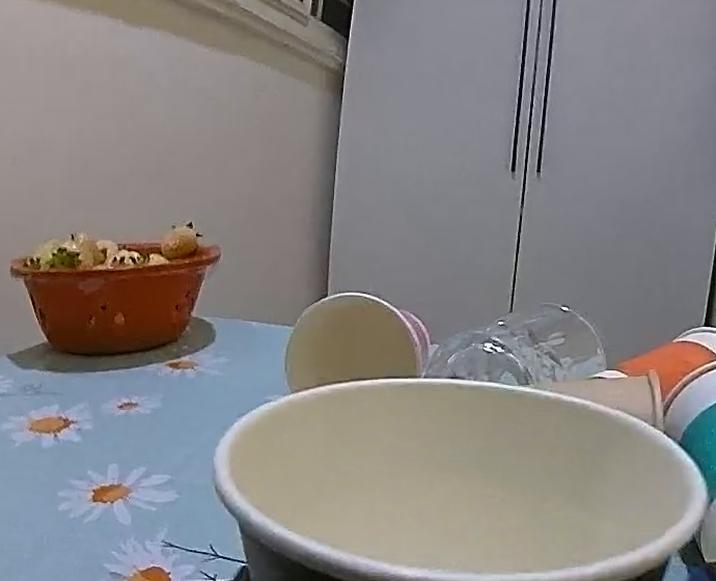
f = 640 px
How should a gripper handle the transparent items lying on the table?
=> Grip them gently and lift them slowly, as they could crack or be crushed.
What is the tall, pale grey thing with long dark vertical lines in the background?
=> A cupboard
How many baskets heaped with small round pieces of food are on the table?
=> One
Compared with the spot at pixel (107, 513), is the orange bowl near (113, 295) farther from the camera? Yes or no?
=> Yes.
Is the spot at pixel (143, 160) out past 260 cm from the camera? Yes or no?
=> No.
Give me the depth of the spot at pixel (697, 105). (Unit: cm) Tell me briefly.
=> About 140.3 cm from the camera.
